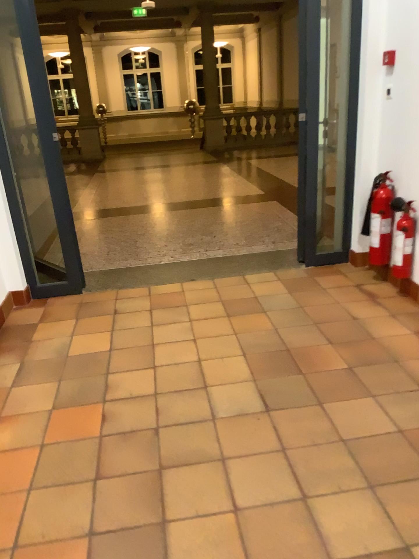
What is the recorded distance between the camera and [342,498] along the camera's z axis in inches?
64.6

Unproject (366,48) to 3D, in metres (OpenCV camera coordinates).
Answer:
(1.08, -1.54, 3.16)

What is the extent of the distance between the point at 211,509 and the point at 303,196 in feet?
9.69

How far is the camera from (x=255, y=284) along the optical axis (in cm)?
350

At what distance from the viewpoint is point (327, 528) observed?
1.52 meters

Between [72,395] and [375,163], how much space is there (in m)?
2.55

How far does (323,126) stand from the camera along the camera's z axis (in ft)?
13.5

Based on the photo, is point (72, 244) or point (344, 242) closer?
point (72, 244)

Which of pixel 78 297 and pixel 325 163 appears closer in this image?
pixel 78 297

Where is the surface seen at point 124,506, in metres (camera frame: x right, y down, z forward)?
(-0.30, 0.84, 1.66)

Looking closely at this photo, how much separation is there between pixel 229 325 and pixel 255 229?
2076mm

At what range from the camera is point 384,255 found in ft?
11.0

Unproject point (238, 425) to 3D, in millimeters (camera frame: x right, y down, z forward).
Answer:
(129, 670, 2029)

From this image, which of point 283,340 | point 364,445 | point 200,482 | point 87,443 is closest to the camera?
point 200,482

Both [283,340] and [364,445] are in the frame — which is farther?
[283,340]

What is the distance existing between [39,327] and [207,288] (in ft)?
3.98

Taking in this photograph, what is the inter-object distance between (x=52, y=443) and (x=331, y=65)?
3.62 meters

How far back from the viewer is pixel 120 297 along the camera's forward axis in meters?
3.43

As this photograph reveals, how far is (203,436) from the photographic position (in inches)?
77.9

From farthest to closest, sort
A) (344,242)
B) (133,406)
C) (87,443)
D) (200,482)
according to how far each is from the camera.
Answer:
(344,242)
(133,406)
(87,443)
(200,482)

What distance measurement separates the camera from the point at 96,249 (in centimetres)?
453

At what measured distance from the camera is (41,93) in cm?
307

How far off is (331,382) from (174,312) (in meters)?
1.23
